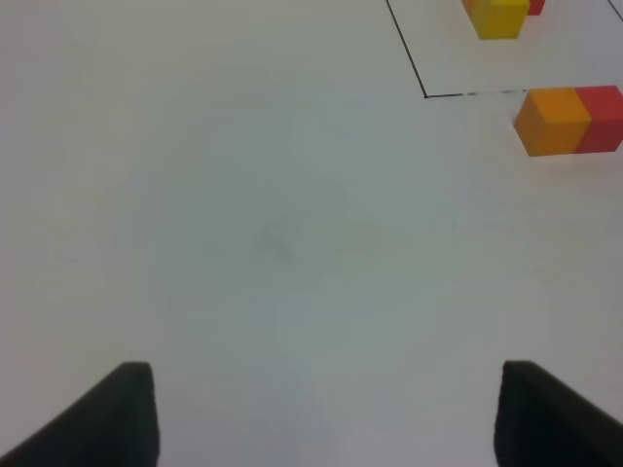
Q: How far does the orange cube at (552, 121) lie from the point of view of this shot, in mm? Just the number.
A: 477
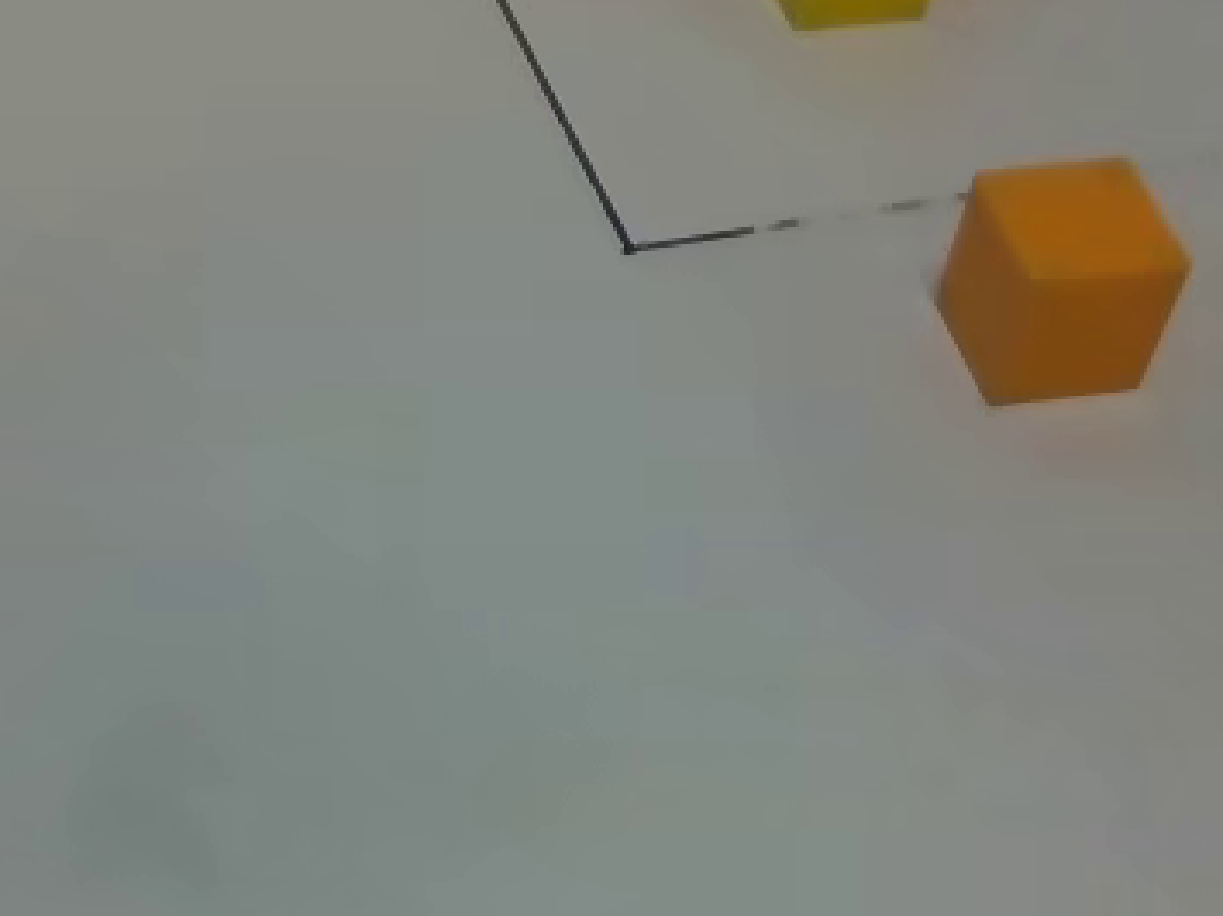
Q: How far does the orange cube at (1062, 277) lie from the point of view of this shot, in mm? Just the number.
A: 486
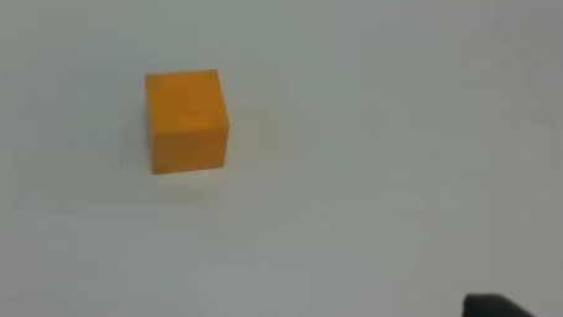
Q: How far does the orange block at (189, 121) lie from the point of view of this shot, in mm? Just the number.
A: 395
